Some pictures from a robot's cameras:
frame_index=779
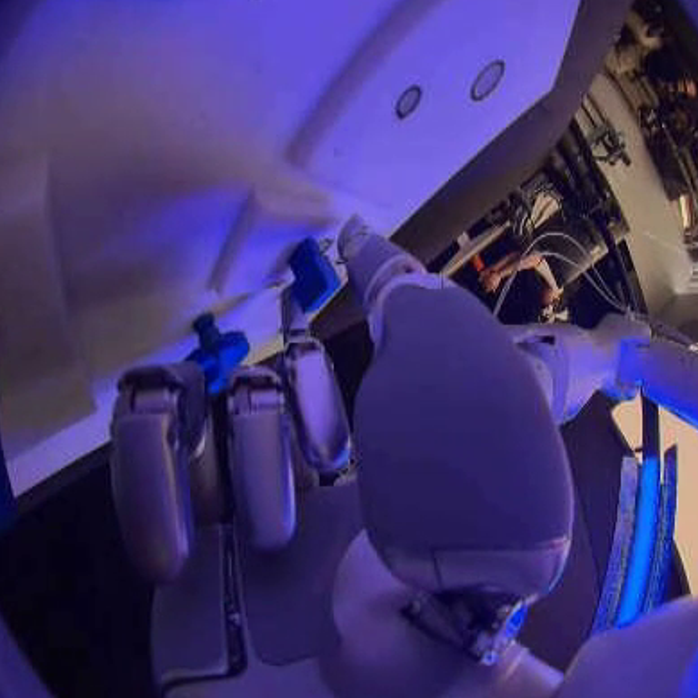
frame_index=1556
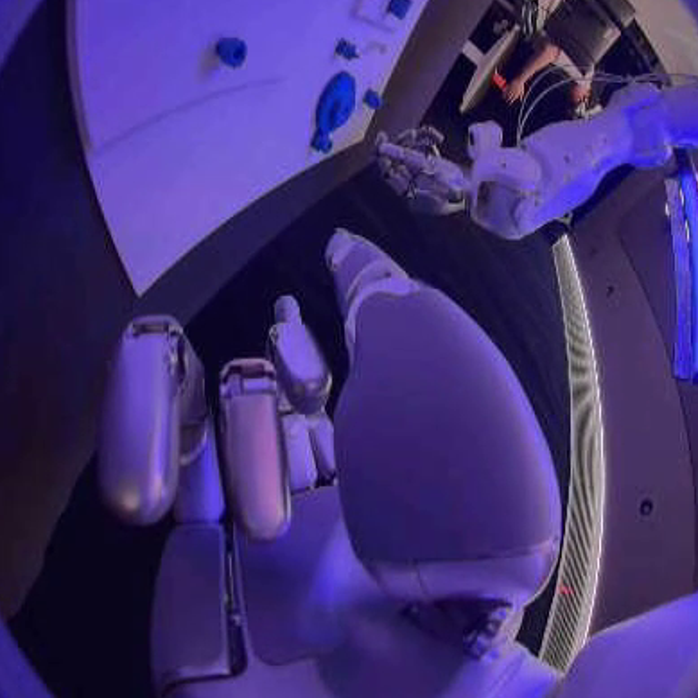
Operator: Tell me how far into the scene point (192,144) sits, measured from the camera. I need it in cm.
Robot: 12.4 centimeters
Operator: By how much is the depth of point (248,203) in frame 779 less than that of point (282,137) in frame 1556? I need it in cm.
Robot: 12.3 centimeters
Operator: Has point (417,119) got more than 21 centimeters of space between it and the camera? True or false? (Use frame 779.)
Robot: false
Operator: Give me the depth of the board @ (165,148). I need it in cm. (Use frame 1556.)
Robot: 10.6 centimeters
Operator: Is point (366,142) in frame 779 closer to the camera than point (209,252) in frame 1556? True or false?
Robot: true
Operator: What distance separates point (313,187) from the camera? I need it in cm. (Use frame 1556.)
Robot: 37.0 centimeters
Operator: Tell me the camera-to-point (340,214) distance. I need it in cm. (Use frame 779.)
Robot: 12.4 centimeters
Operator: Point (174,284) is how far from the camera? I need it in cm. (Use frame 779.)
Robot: 8.8 centimeters
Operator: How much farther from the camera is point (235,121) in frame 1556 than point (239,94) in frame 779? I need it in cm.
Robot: 9.6 centimeters
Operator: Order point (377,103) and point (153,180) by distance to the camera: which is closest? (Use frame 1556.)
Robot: point (153,180)
